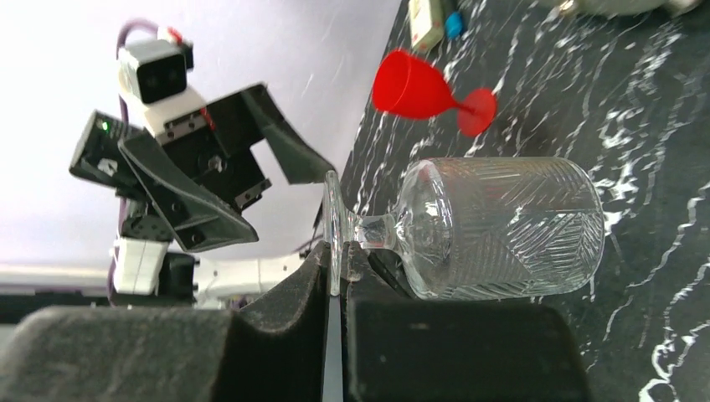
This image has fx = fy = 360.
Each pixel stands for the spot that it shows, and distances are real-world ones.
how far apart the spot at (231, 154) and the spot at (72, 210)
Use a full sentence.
In the real scene, the spot at (231, 154) and the spot at (72, 210) are separated by 25.9 inches, point to point.
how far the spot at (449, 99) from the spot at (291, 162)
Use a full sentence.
Between the spot at (449, 99) and the spot at (291, 162), the distance is 10.6 inches.
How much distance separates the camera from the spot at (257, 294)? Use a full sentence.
The distance from the camera to the spot at (257, 294) is 25.9 inches.
